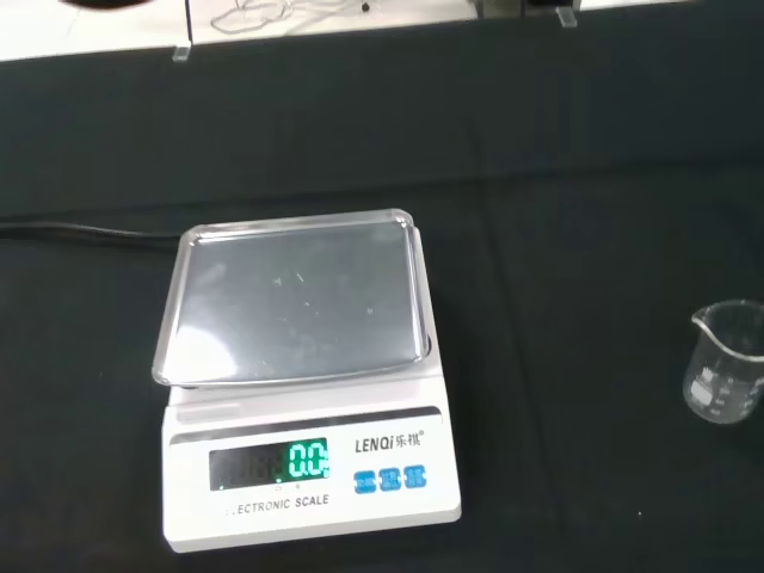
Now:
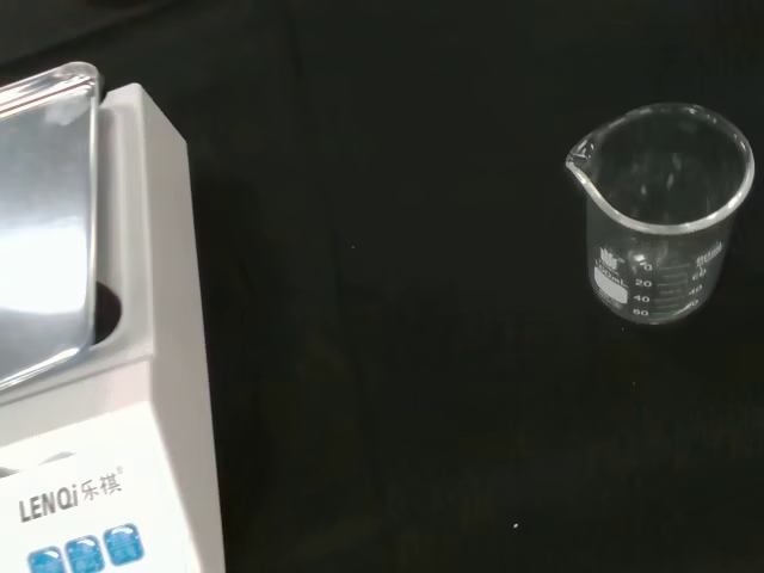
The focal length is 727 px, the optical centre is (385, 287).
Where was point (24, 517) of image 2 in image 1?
[357, 450]
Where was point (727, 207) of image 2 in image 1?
out of view
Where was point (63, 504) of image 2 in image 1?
[383, 446]
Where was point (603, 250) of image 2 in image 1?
[705, 368]
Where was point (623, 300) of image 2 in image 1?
[707, 402]
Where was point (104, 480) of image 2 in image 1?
[411, 436]
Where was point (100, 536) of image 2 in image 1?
[402, 469]
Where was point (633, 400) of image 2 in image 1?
[707, 460]
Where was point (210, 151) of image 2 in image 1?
[435, 276]
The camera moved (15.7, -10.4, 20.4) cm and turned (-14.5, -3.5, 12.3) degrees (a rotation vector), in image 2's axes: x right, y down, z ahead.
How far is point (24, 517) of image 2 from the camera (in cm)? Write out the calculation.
Match in image 1: (357, 450)
Lens distortion: small
Without the rotation = (357, 450) rotated by (14.5, 3.5, -12.3) degrees = (417, 262)
Parallax in x = 417 - 24 = 393 px
Pixels from centre = 417 - 385 = 32 px
Depth = (focal length × move right - pixels from centre × move ahead) / parallax = (727 × 15.7 - 32 × 20.4) / 393 = (11413.9 - 652.8) / 393 = 10761.1 / 393 = 27.4 cm
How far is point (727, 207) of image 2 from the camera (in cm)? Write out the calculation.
Match in image 1: out of view, so can't triangulate
Estimated depth ≈ 23.1 cm
